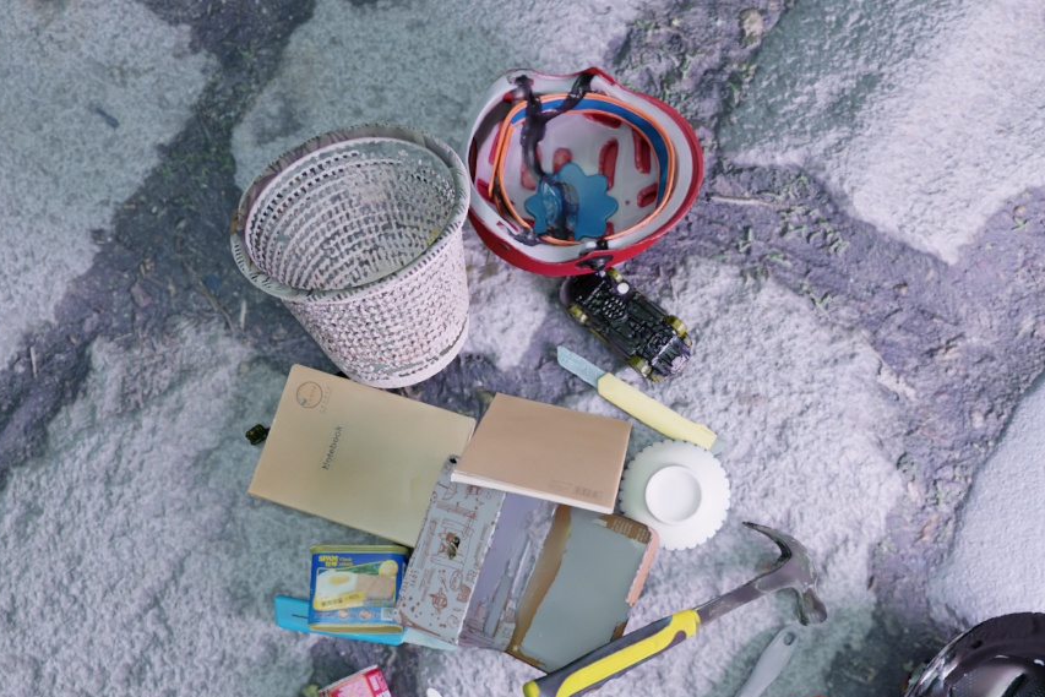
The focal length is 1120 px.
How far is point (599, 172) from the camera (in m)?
1.079
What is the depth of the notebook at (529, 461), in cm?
110.0
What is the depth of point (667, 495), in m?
1.112
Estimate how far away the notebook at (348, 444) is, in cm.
117.0
